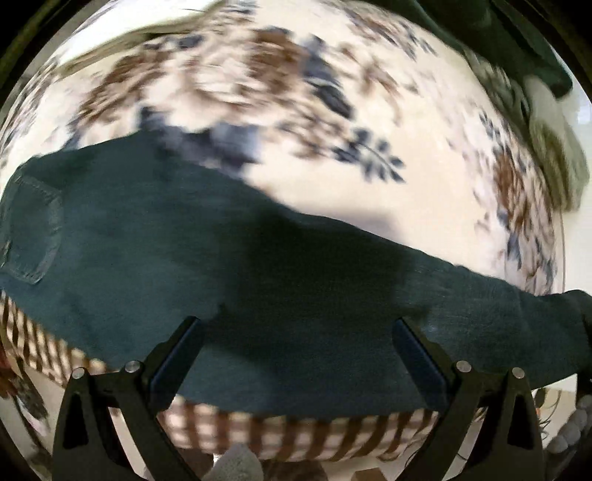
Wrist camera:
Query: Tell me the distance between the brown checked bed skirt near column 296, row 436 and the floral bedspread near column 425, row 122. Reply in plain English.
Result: Around 0.348 m, point to point.
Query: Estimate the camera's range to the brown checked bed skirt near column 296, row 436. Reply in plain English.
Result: The camera is 0.144 m from the brown checked bed skirt near column 296, row 436.
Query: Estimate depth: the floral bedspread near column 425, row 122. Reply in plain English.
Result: The floral bedspread near column 425, row 122 sits about 0.203 m away.
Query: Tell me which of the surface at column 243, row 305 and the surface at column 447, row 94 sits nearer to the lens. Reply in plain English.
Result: It's the surface at column 243, row 305.
